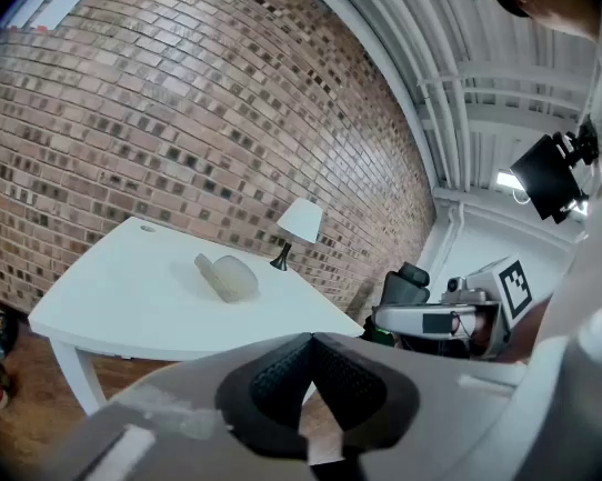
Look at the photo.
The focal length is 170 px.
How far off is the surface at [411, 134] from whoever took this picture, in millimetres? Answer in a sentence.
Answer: The surface at [411, 134] sits 1337 mm from the camera.
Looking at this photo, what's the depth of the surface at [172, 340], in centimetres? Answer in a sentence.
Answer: From the viewpoint of this photo, the surface at [172, 340] is 22.6 cm away.
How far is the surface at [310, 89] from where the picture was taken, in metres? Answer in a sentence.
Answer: Looking through the camera, the surface at [310, 89] is about 0.718 m away.
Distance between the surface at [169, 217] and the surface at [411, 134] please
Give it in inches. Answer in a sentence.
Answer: The distance of the surface at [169, 217] from the surface at [411, 134] is about 80.5 in.
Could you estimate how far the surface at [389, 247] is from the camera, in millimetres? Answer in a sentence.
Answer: Looking through the camera, the surface at [389, 247] is about 1751 mm away.
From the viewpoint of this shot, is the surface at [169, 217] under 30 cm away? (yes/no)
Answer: no
